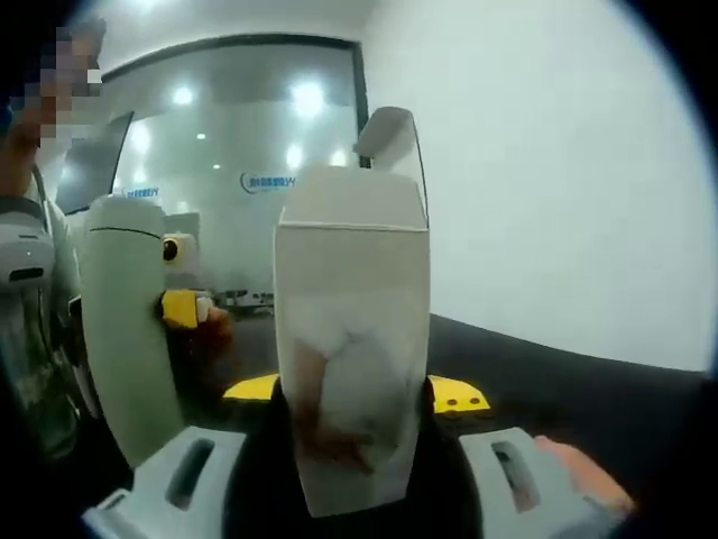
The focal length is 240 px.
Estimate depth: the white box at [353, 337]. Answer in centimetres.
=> ~8.8 cm
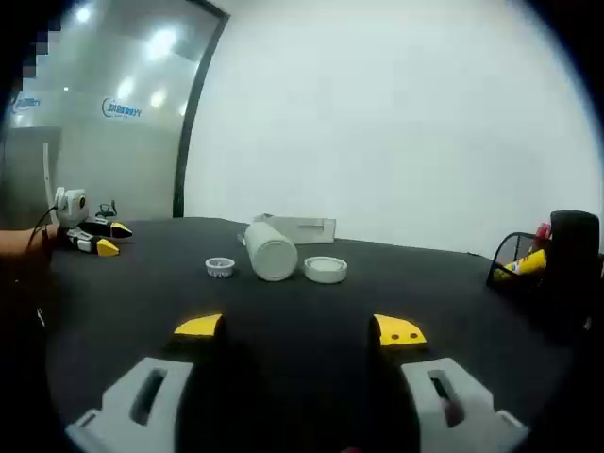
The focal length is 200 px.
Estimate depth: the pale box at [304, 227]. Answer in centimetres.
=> ~48.3 cm
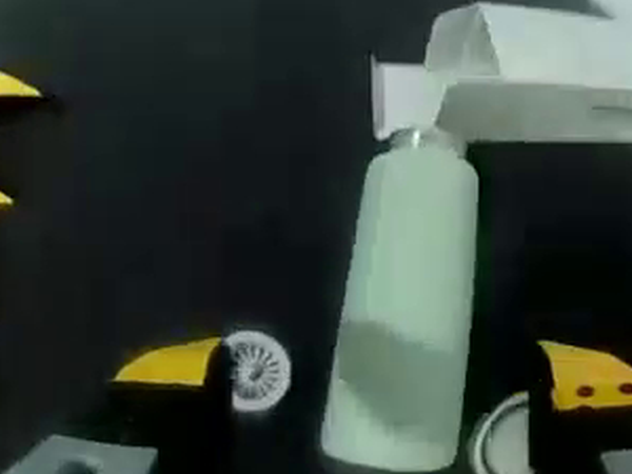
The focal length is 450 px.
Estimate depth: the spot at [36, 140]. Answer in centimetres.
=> ~29.4 cm
